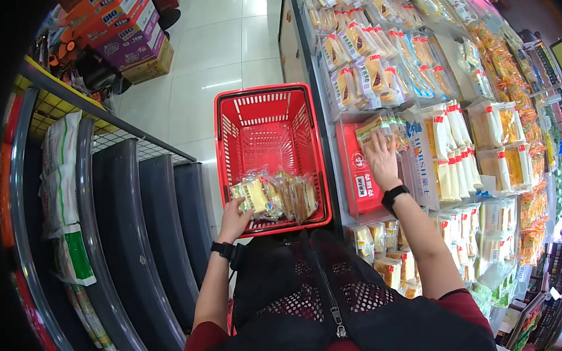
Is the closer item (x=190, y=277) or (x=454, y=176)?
(x=454, y=176)

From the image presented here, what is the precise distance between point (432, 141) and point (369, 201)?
264 mm

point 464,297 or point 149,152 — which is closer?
point 464,297

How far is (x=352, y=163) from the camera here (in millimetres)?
568

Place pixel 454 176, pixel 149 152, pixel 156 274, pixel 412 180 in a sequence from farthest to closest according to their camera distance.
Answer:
pixel 149 152, pixel 156 274, pixel 412 180, pixel 454 176

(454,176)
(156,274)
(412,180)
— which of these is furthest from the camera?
(156,274)

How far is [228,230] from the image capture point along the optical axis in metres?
0.46

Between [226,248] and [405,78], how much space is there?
65.5 cm

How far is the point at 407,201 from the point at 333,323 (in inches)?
12.60

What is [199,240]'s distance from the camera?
1137 mm

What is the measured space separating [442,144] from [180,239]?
1.10 m

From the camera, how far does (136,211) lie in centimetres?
57.5

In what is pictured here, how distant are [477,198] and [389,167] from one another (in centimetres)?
35.7

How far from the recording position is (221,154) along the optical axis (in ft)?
2.04

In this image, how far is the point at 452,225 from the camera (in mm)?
379

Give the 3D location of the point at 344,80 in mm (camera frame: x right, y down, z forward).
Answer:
(172, -272, 506)

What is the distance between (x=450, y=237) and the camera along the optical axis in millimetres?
376

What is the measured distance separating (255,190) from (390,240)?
43.3 cm

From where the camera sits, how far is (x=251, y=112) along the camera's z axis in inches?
30.80

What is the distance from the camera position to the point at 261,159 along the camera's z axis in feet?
2.90

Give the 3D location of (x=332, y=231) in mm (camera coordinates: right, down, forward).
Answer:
(160, 174, 597)

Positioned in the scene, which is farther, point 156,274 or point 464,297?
point 156,274

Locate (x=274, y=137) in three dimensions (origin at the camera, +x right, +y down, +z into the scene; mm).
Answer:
(-31, -167, 881)
